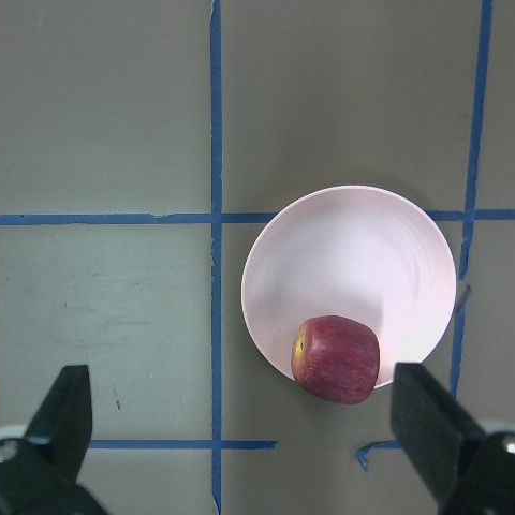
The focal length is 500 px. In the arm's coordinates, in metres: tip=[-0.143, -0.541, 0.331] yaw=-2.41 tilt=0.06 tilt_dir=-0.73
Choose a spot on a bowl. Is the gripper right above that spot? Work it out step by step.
Bowl: pixel (353, 252)
Going straight down, the gripper lands at: (226, 245)
Error right in the image ≈ 0.121 m
Error up in the image ≈ -0.008 m
Image right, in the arm's axes = (cos(yaw), sin(yaw)) = (cos(-2.41), sin(-2.41)) = (-0.744, -0.668)
Image up, in the arm's axes = (-sin(yaw), cos(yaw)) = (0.668, -0.744)
Move = error right · image right + error up · image up = 0.121 · (-0.744, -0.668) + (-0.008) · (0.668, -0.744) = (-0.095, -0.075) m
New position = tip + move = (-0.143, -0.541) + (-0.095, -0.075) = (-0.238, -0.616) m
Distance to move = √((-0.095)² + (-0.075)²) = 0.121 m
Lined up (within 0.02 m)? 0.121 ≥ 0.02, so no
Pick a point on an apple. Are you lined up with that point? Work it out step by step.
Apple: pixel (335, 359)
Going straight down, the gripper lands at: (226, 245)
Error right in the image ≈ 0.090 m
Error up in the image ≈ -0.089 m
Image right, in the arm's axes = (cos(yaw), sin(yaw)) = (cos(-2.41), sin(-2.41)) = (-0.744, -0.668)
Image up, in the arm's axes = (-sin(yaw), cos(yaw)) = (0.668, -0.744)
Move = error right · image right + error up · image up = 0.090 · (-0.744, -0.668) + (-0.089) · (0.668, -0.744) = (-0.126, 0.006) m
New position = tip + move = (-0.143, -0.541) + (-0.126, 0.006) = (-0.269, -0.535) m
Distance to move = √((-0.126)² + 0.006²) = 0.126 m
Lined up (within 0.02 m)? 0.126 ≥ 0.02, so no
